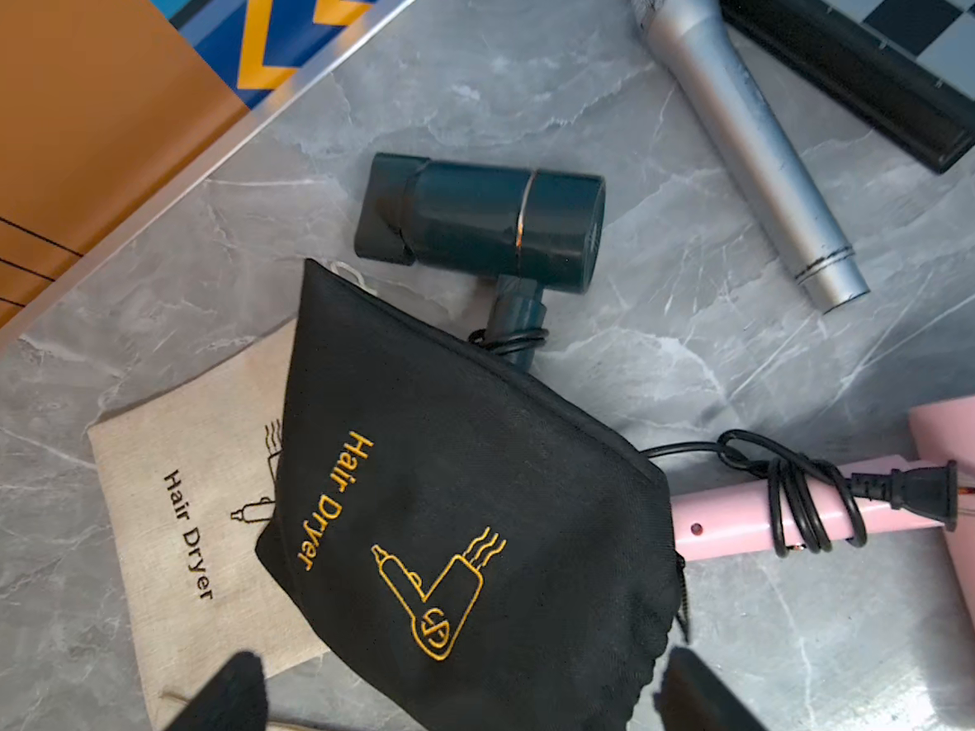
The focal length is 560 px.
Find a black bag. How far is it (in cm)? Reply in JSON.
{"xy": [463, 532], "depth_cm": 28.5}
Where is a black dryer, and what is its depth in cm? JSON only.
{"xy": [487, 224], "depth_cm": 32.4}
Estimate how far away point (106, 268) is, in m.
0.47
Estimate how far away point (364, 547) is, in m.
0.30
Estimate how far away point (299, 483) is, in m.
0.31
